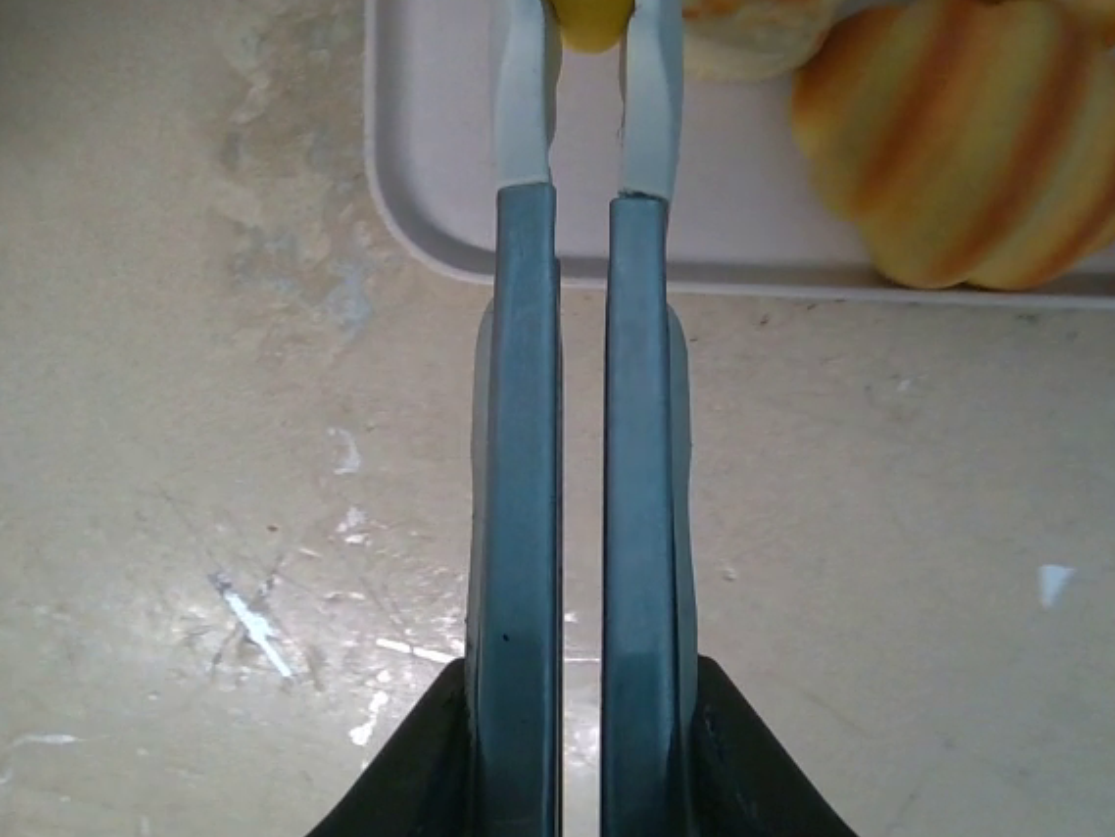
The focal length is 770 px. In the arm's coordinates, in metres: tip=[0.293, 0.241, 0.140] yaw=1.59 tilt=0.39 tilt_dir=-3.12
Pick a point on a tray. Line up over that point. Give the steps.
Tray: at (416, 206)
Going straight down, the gripper lands at: (584, 698)
Offset right in the image ≈ -0.046 m
Offset up in the image ≈ 0.086 m
Image right, in the arm's axes = (cos(yaw), sin(yaw)) = (cos(1.59), sin(1.59)) = (-0.019, 1.000)
Image up, in the arm's axes = (-sin(yaw), cos(yaw)) = (-1.000, -0.019)
Move = offset right × image right + offset up × image up = -0.046 × (-0.019, 1.000) + 0.086 × (-1.000, -0.019) = (-0.085, -0.048) m
New position = tip + move = (0.293, 0.241) + (-0.085, -0.048) = (0.208, 0.193) m
Length of the move = √((-0.085)² + (-0.048)²) = 0.098 m
Lined up before moving (within 0.02 m)? 0.098 ≥ 0.02, so no
